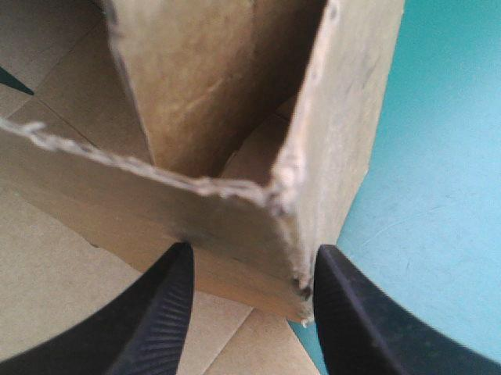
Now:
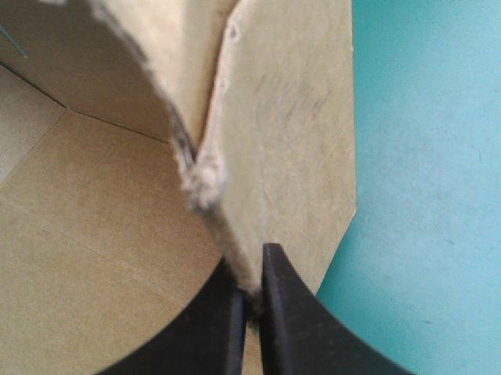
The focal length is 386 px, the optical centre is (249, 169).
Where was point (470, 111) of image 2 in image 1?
[403, 206]
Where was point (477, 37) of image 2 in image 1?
[434, 133]
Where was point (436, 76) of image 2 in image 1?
[382, 159]
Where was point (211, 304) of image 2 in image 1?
on the gripper
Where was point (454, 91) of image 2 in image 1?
[394, 180]
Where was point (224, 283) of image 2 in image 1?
on the gripper
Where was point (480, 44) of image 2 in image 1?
[435, 142]
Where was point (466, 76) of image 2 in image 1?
[411, 170]
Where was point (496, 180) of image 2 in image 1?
[407, 290]
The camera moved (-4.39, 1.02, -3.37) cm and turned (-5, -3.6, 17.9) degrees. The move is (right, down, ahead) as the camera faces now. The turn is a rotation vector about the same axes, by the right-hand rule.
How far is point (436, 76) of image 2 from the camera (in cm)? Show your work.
Same point in image 1: (382, 159)
Lens distortion: small
Without the rotation = (382, 159) rotated by (5, 3.6, -17.9) degrees = (396, 79)
Parallax in x = 396 - 436 = -40 px
Pixels from centre = 396 - 249 = 147 px
Depth = (focal length * move right - pixels from centre * move ahead) / parallax = (386 * (-4.39) - 147 * (-3.37)) / (-40) = (-1694.54 - (-495.39)) / (-40) = -1199.15 / (-40) = 30.0 cm
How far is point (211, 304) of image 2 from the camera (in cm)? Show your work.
Same point in image 1: it moves with the camera, so can't triangulate
Depth by eye: about 8.3 cm
